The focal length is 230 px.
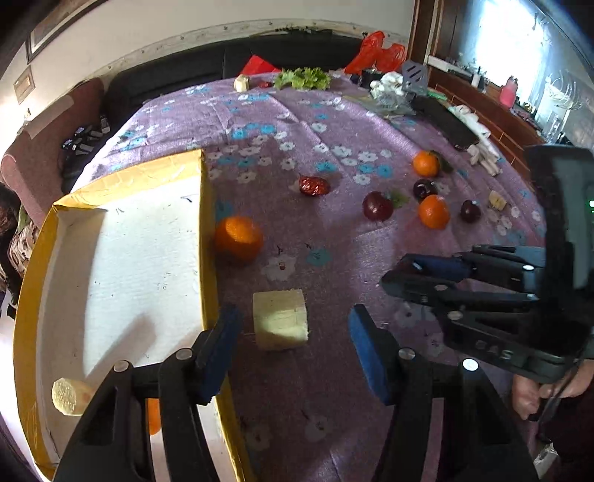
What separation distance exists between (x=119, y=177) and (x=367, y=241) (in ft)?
0.87

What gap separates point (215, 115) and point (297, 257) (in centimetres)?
32.9

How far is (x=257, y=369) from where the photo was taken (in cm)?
13.2

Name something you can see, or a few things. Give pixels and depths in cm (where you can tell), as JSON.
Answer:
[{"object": "red plum", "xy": [377, 206], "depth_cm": 19.3}, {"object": "yellow cardboard box", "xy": [208, 237]}, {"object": "pale cut cylinder chunk", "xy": [280, 321], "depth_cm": 12.1}, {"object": "dark sofa", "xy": [178, 71], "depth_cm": 91.0}, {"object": "wrinkled red date", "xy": [314, 185], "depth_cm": 21.2}, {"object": "mandarin", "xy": [238, 237], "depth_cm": 15.0}]

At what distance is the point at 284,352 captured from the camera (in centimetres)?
13.9

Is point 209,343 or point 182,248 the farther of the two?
point 182,248

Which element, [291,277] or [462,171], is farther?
[462,171]

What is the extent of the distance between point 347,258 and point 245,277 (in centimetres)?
8.2

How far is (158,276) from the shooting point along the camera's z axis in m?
0.16

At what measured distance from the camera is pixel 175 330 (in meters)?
0.14

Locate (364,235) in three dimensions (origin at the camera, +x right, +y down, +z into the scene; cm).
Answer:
(6.1, -1.2, 19.5)

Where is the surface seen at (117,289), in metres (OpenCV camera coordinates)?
(-0.155, 0.035, 0.153)

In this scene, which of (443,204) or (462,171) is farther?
(462,171)

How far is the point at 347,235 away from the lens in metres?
0.20

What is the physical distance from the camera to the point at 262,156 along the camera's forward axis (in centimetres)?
25.7

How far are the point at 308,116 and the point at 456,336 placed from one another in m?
0.36

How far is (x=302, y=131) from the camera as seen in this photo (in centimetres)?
29.1

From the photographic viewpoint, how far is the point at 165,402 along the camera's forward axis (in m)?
0.05
